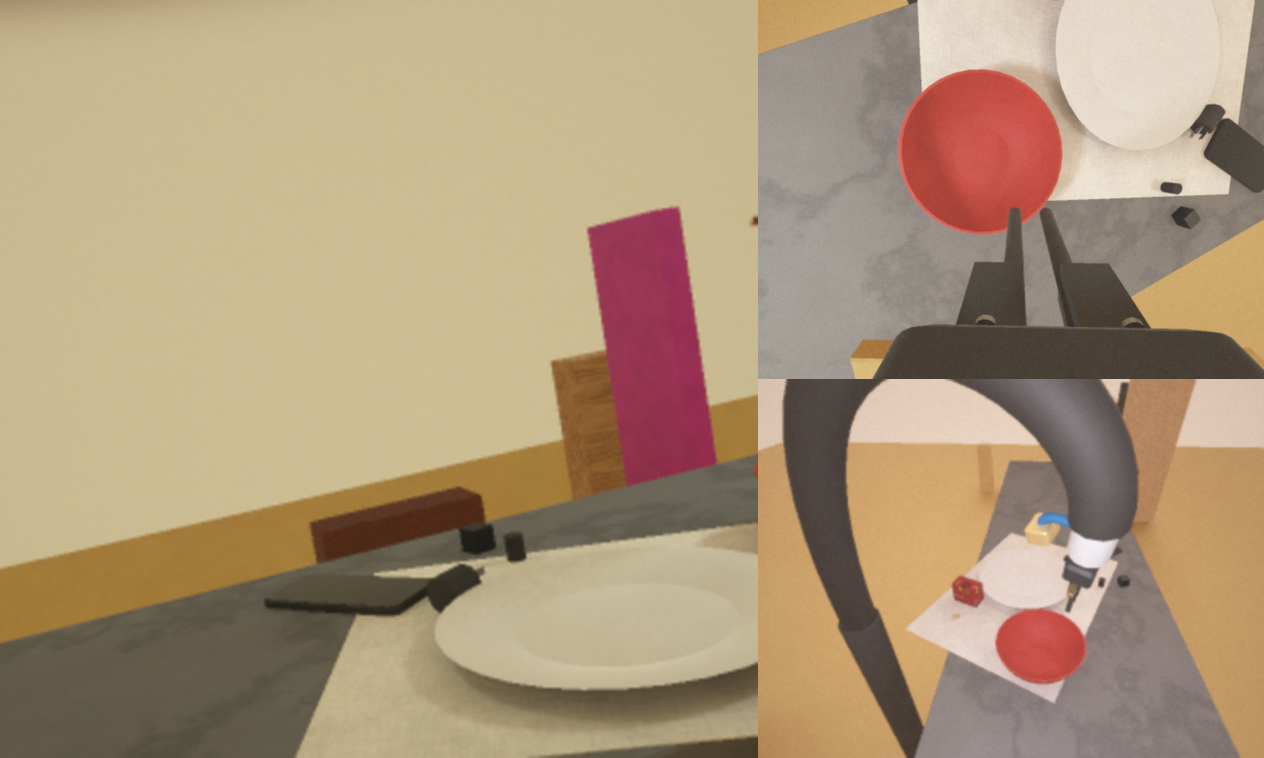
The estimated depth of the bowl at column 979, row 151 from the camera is two hundred eighty-nine millimetres.
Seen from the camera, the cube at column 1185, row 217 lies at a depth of three hundred forty-eight millimetres.
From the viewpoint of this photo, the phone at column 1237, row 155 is three hundred seventy millimetres away.
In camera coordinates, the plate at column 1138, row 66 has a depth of three hundred eighteen millimetres.
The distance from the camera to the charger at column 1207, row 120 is three hundred twenty-six millimetres.
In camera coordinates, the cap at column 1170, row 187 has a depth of three hundred thirty-eight millimetres.
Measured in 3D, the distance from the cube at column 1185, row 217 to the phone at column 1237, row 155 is one hundred forty-five millimetres.
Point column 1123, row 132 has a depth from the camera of three hundred eighteen millimetres.
